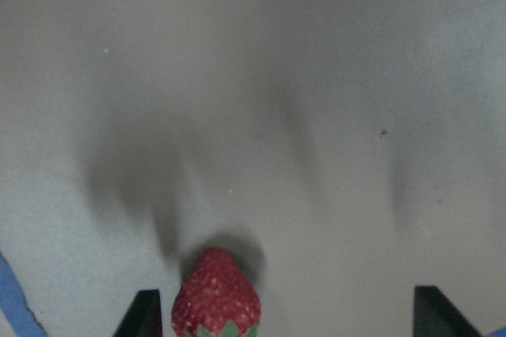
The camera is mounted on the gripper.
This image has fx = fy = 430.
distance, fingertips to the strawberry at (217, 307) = 2.8 cm.
